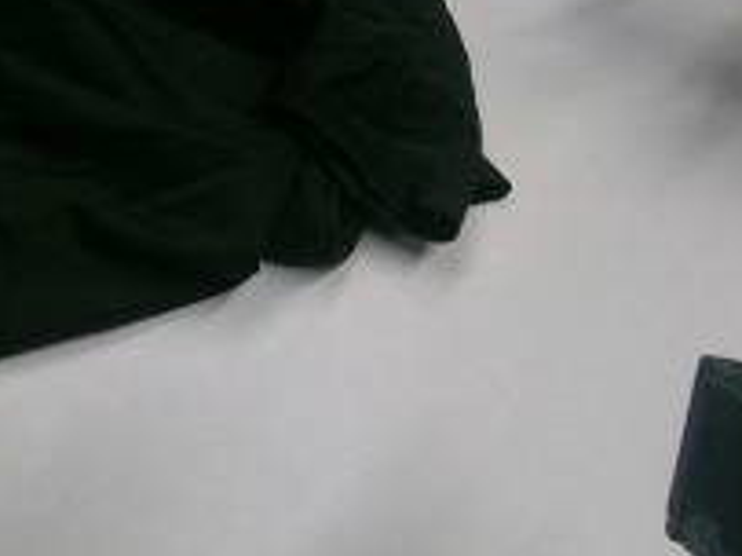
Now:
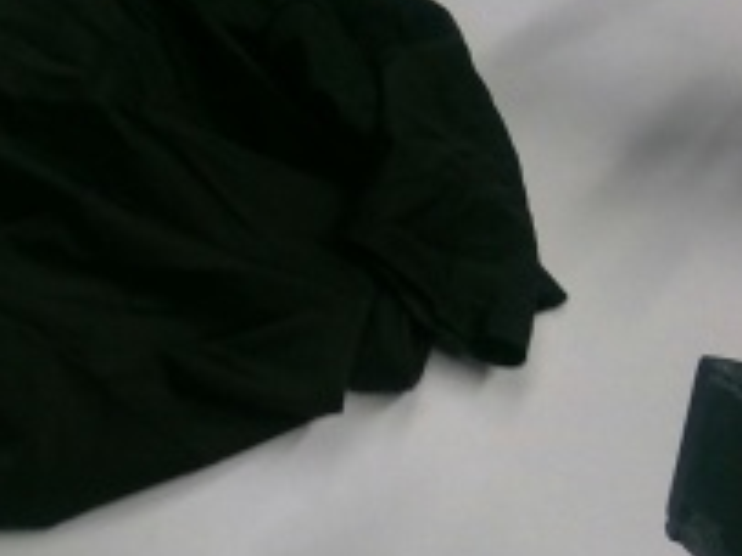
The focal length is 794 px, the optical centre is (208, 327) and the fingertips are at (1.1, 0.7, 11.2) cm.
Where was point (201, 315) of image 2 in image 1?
[119, 176]
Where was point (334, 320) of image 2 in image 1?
[255, 176]
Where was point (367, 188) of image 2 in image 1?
[296, 54]
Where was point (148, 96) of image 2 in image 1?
out of view
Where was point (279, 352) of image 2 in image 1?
[197, 211]
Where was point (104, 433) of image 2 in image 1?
[9, 283]
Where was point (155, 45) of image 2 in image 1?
out of view
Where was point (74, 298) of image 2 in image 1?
out of view
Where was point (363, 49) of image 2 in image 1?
out of view
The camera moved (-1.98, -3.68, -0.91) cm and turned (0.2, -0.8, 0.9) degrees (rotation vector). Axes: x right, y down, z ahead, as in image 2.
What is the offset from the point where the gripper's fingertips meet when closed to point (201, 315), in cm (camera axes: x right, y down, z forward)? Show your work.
Match in image 1: (119, 176)
Lens distortion: small
Corrected for the turn = (119, 176) rotated by (-0.2, 0.8, -0.9) degrees = (128, 180)
Parallax in y = 180 - 315 = -135 px
Pixels from centre = 180 - 327 = -147 px
Depth = (focal length · move down - pixels from centre · move ahead) / parallax = (794 · (-3.68) - (-147) · (-0.91)) / (-135) = (-2921.92 - 133.77) / (-135) = -3055.69 / (-135) = 22.6 cm
Right of the camera = (x - centre x) · depth / focal length = (201 - 208) · 22.6 / 794 = -0.2 cm
Down from the camera = (y - centre y) · depth / focal length = (315 - 327) · 22.6 / 794 = -0.3 cm
From the fingertips = (right, down, depth) - fingertips = (-0.2, -0.3, 22.6) - (1.1, 0.7, 11.2) = (-1.3, -1.0, 11.4) cm
Between the fingers? no
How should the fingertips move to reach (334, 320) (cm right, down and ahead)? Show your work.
Match in image 1: (255, 176)
Lens distortion: small
Corrected for the turn = (255, 176) rotated by (-0.2, 0.8, -0.9) degrees = (264, 178)
Parallax in y = 178 - 320 = -142 px
Pixels from centre = 178 - 327 = -149 px
Depth = (focal length · move down - pixels from centre · move ahead) / parallax = (794 · (-3.68) - (-149) · (-0.91)) / (-142) = (-2921.92 - 135.59) / (-142) = -3057.51 / (-142) = 21.5 cm
Right of the camera = (x - centre x) · depth / focal length = (334 - 208) · 21.5 / 794 = 3.4 cm
Down from the camera = (y - centre y) · depth / focal length = (320 - 327) · 21.5 / 794 = -0.2 cm
From the fingertips = (right, down, depth) - fingertips = (3.4, -0.2, 21.5) - (1.1, 0.7, 11.2) = (2.3, -0.9, 10.3) cm
Between the fingers? no
